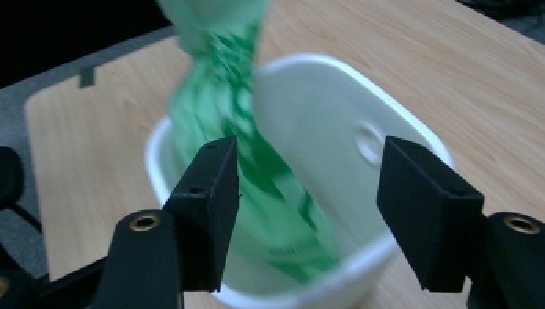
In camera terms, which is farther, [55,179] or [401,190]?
[55,179]

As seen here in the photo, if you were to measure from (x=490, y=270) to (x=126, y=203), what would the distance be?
339 mm

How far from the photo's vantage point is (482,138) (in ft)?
1.130

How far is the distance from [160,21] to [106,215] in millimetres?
1174

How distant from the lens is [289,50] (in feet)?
1.517

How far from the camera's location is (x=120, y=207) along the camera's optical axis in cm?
34.2

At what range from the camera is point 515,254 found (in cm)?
5.9

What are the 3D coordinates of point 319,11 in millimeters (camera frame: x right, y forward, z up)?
(71, 511, 216)

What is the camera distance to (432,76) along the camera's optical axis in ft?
1.327

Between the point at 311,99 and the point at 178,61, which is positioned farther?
the point at 178,61

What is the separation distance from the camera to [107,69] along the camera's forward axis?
0.483 m

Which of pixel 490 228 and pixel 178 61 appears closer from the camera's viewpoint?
pixel 490 228

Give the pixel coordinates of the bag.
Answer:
(247, 102)

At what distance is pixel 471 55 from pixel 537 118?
0.371 feet

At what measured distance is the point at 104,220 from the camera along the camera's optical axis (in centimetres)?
33.5

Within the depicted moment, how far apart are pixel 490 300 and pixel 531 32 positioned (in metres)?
1.717

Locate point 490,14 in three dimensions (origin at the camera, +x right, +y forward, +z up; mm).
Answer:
(911, 1396, 584)

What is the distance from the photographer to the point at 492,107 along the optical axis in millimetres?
367
